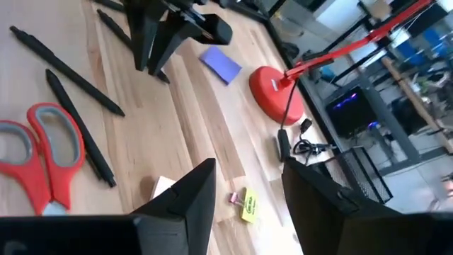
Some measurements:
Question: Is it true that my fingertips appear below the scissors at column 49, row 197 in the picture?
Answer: No.

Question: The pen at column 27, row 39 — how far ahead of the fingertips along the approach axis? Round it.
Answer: I'd say 17 cm.

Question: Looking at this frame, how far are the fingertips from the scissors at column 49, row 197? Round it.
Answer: 19 cm in a straight line.

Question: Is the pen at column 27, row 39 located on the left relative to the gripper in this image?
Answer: Yes.

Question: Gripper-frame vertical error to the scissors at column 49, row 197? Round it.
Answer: Move the gripper 7 cm down.

